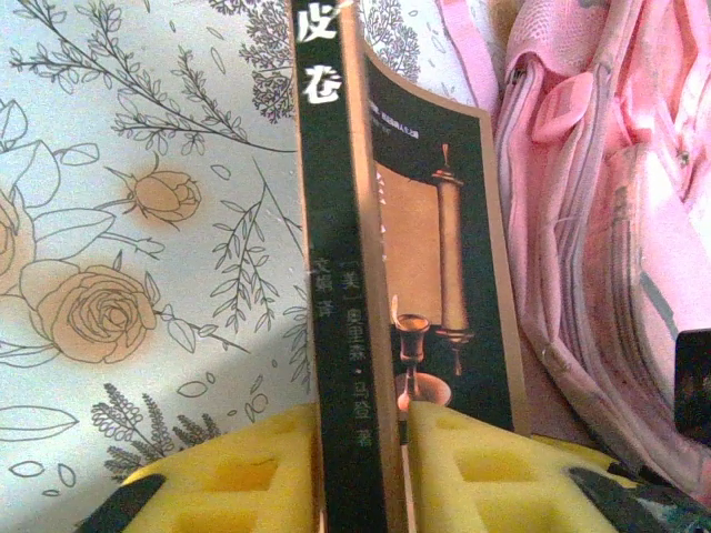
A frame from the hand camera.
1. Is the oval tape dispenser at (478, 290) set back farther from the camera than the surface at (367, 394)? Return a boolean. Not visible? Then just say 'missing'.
missing
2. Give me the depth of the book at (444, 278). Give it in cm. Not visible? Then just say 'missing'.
17.4
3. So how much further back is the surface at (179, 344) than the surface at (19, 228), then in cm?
2.2
